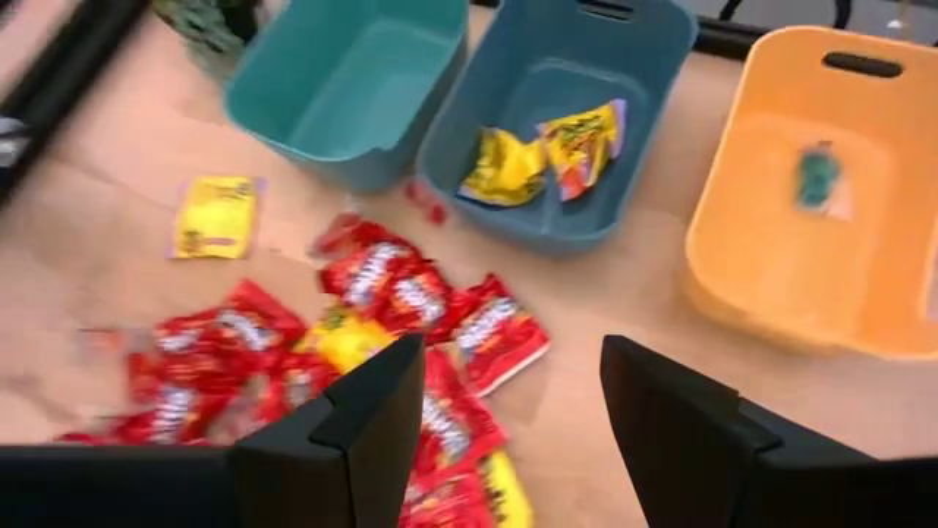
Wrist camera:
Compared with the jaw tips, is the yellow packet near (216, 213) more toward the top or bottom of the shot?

The yellow packet near (216, 213) is nearer the top of the shot than the jaw tips.

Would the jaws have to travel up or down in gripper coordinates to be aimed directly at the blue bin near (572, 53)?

Move the gripper up.

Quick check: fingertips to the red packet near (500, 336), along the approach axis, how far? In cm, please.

Roughly 21.2 cm.

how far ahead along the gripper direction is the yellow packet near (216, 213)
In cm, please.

That'd be 31.9 cm.

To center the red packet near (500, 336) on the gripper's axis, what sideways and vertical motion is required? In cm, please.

Go 1.0 cm right and 11.2 cm down.

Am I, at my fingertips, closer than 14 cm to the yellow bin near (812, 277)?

No

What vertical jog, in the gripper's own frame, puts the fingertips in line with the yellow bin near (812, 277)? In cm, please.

Shift 6.8 cm down.

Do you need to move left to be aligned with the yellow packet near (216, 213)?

Yes

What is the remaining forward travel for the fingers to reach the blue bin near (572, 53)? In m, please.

That'd be 0.356 m.

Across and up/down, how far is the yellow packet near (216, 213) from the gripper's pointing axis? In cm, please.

It's 24.1 cm left and 4.7 cm down.

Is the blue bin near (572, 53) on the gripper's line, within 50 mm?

No

